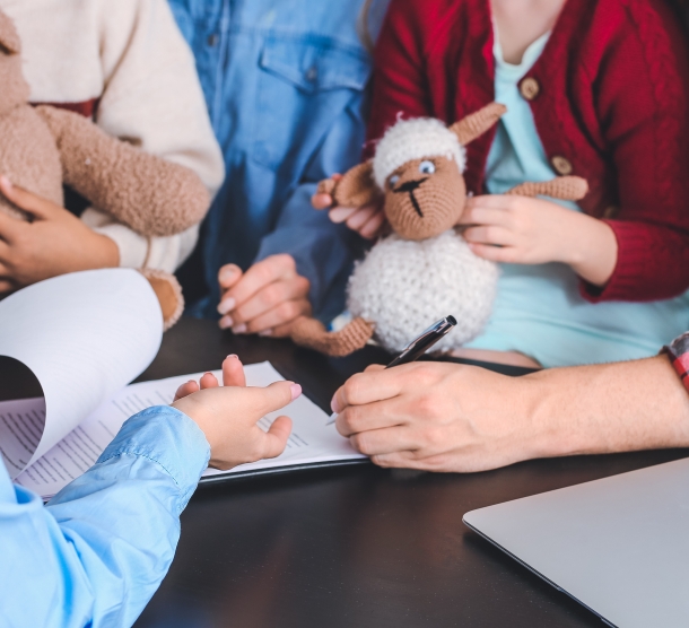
How far off is the point at <505, 315> from the crocheted sheep toy @ <418, 238>? Tell me briefly. -> About 0.26 m, straight-line.
How far is the crocheted sheep toy @ <418, 238> from where the picture was taken? Answer in a sentence. -> I'd say 1.07 m.
For this image, determine the depth of the black pen @ <418, 347>. Answer in a sentence. -> It's about 0.95 m away.
Quick check: how far is the black pen @ <418, 347> from the point at <310, 158>? Tell me briefly. -> 0.58 m
Which is closer to where the photo was taken from, the point at <532, 78> or the point at <310, 158>? Answer in a sentence. -> The closer one is the point at <532, 78>.
